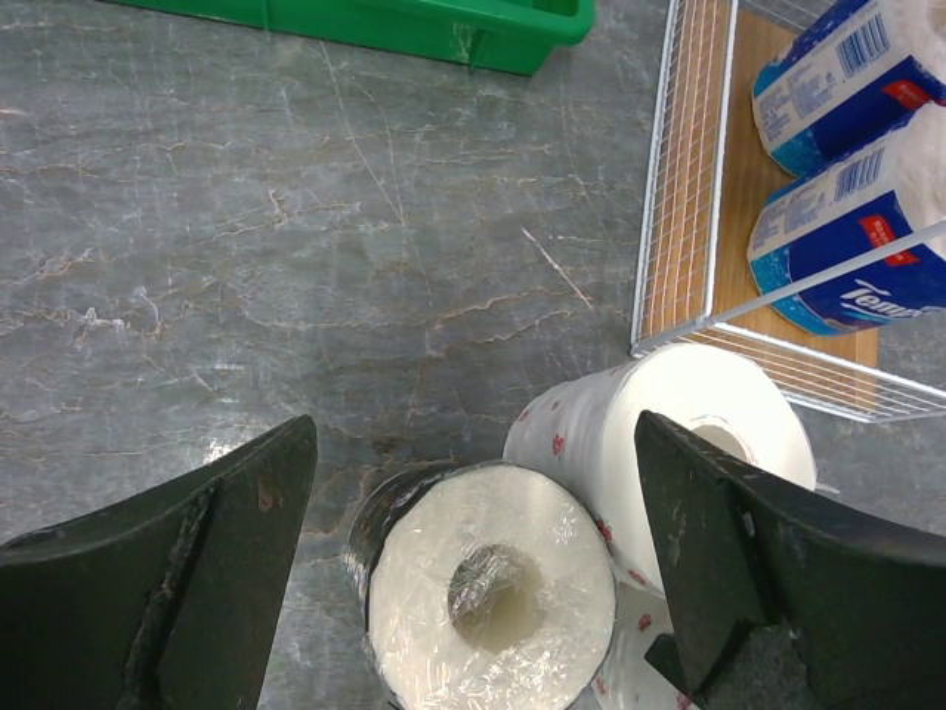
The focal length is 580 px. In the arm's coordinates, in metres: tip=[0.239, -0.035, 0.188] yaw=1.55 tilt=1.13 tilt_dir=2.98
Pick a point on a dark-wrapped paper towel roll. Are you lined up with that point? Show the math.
Dark-wrapped paper towel roll: at (488, 593)
Spot straight below the gripper: (387, 463)
Error right in the picture ≈ 0.026 m
Error up in the picture ≈ -0.053 m
Picture right, in the arm's axes = (cos(yaw), sin(yaw)) = (cos(1.55), sin(1.55)) = (0.021, 1.000)
Picture up, in the arm's axes = (-sin(yaw), cos(yaw)) = (-1.000, 0.021)
Move = error right × picture right + error up × picture up = 0.026 × (0.021, 1.000) + (-0.053) × (-1.000, 0.021) = (0.054, 0.025) m
Goal = tip + move = (0.239, -0.035) + (0.054, 0.025) = (0.293, -0.010) m
Length of the move = √(0.054² + 0.025²) = 0.060 m
Lined up (within 0.02 m)? 0.060 ≥ 0.02, so no
